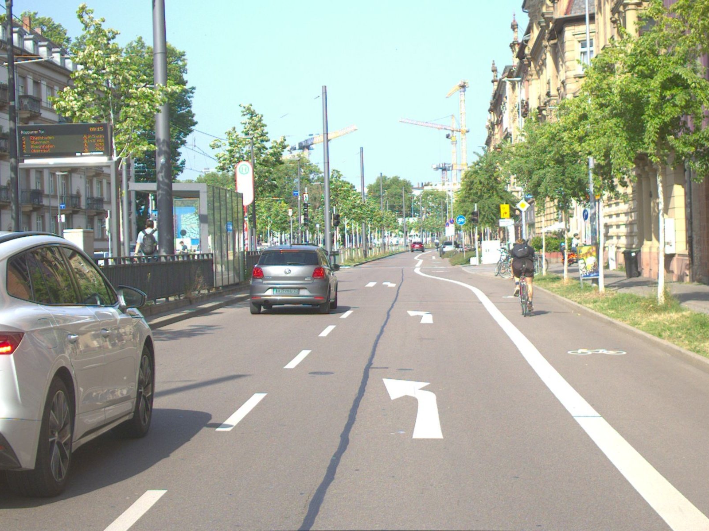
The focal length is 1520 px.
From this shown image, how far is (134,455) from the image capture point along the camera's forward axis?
11068mm

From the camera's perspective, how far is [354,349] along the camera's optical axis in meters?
21.2

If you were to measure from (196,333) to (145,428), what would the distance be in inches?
542

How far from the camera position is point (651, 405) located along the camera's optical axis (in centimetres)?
1434

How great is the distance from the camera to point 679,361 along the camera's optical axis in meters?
19.3

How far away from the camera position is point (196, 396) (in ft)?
49.2

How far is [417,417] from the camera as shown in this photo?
1348 centimetres

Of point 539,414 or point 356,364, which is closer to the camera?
point 539,414

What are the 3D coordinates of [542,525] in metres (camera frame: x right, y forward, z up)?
(1.04, 8.41, -1.43)

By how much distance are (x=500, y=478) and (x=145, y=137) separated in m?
21.3

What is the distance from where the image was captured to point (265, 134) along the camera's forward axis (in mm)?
50578

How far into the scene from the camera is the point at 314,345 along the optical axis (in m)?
22.1

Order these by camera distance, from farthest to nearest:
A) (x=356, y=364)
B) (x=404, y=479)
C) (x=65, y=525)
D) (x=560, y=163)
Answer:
1. (x=560, y=163)
2. (x=356, y=364)
3. (x=404, y=479)
4. (x=65, y=525)

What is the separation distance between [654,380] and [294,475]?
25.2ft

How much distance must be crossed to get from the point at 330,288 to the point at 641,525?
73.4 feet

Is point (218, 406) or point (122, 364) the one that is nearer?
point (122, 364)

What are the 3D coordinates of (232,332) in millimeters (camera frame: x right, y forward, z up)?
(-2016, 25240, -1101)

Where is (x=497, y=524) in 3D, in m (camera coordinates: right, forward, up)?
(0.79, 8.34, -1.41)

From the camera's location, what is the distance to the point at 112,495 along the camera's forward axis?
9319 millimetres

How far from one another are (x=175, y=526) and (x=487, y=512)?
181 centimetres

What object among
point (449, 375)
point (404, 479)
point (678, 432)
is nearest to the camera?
point (404, 479)

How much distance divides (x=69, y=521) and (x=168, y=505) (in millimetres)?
771

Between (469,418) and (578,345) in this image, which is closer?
(469,418)
